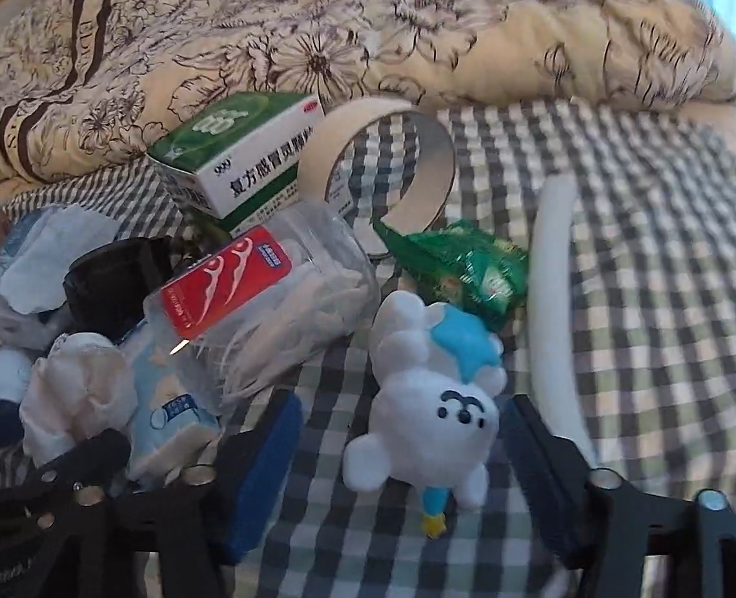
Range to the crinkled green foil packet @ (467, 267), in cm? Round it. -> about 15 cm
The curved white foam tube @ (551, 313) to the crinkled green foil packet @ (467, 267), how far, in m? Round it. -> about 0.05 m
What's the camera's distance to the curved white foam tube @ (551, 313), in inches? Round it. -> about 6 in
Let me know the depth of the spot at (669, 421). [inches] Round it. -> about 5 in
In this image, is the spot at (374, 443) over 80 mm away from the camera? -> yep
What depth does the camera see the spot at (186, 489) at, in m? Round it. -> about 0.07 m
